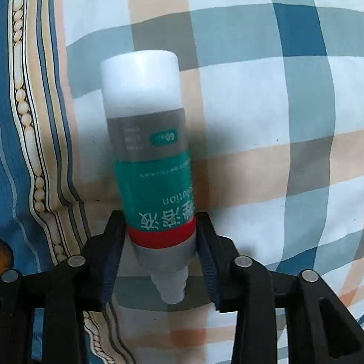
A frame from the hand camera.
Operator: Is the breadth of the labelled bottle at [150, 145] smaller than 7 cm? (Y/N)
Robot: Y
